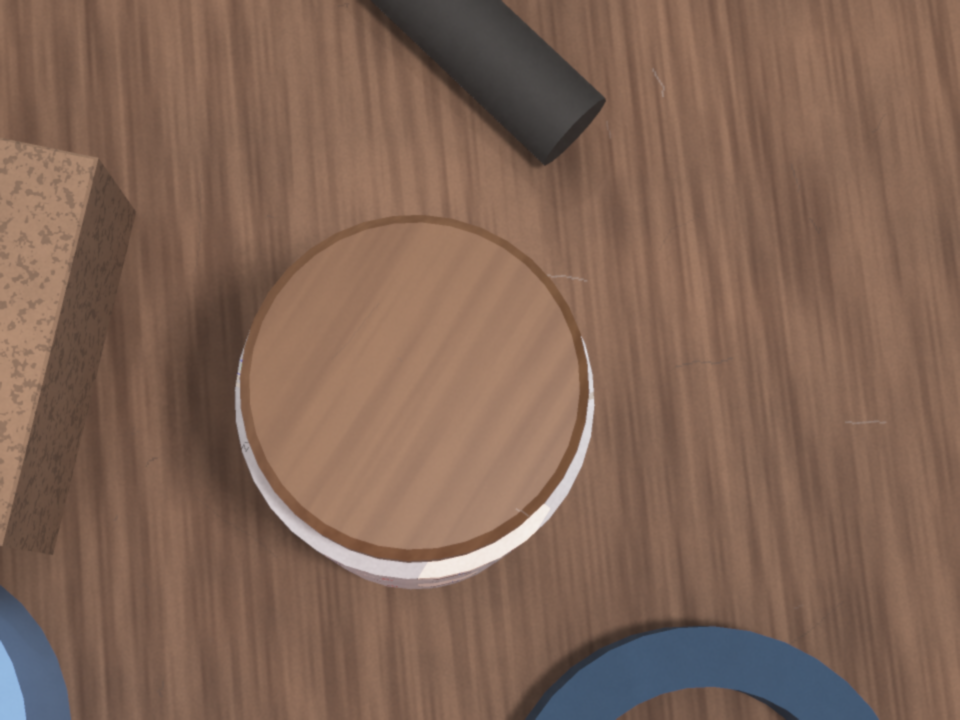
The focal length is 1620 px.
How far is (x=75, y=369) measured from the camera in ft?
1.368

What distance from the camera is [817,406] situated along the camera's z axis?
449 mm

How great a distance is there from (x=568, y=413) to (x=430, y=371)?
2.7cm

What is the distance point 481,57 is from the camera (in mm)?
436

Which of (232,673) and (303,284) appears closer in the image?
(303,284)

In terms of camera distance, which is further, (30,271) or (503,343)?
(30,271)

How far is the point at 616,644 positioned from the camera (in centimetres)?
42.5

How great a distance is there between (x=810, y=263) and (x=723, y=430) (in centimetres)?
5.4

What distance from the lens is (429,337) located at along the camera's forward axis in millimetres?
301

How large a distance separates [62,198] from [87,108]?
2.70 inches

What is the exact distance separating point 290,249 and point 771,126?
140 millimetres

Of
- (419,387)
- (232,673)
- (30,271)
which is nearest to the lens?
(419,387)

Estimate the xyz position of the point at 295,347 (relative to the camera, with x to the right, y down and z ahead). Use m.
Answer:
(-0.034, -0.002, 0.300)

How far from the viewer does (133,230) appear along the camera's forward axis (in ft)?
1.474

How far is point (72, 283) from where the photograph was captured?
39.6cm

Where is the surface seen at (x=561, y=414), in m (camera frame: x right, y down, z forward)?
(0.015, 0.010, 0.300)

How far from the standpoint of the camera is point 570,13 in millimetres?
464

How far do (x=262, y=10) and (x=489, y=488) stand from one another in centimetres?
21.4

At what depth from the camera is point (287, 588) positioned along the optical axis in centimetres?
43.6

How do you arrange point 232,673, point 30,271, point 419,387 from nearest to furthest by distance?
point 419,387
point 30,271
point 232,673

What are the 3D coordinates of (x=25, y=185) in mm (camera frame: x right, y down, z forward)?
(-110, -42, 394)

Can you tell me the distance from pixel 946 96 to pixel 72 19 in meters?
0.249

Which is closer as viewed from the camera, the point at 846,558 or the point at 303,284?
the point at 303,284
